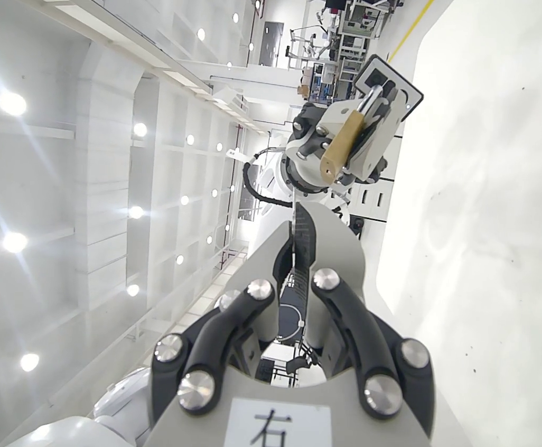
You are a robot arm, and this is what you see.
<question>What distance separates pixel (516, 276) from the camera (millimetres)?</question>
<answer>208</answer>
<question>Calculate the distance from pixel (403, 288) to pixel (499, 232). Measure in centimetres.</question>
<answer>24.5</answer>
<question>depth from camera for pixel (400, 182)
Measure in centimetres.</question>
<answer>54.2</answer>
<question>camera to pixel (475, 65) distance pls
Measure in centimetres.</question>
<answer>30.9</answer>
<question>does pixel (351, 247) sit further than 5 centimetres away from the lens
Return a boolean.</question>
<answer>true</answer>
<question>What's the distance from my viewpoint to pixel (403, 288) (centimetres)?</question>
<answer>45.3</answer>
